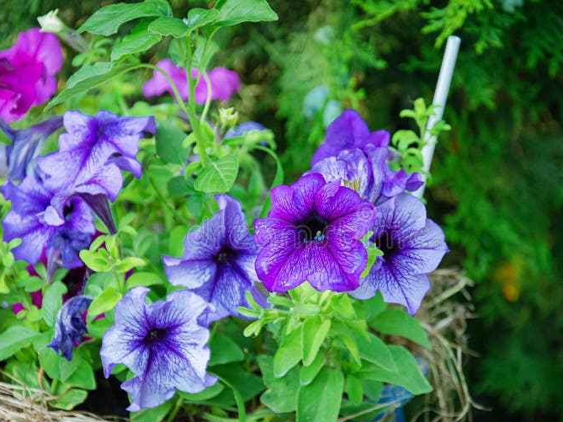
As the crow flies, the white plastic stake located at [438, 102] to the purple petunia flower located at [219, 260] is 0.192m.
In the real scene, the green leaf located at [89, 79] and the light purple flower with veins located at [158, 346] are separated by 0.159m, point to point.
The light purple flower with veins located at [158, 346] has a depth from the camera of 0.606m.
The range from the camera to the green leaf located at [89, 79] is 0.571m.
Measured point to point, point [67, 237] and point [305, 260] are 0.164m apart.
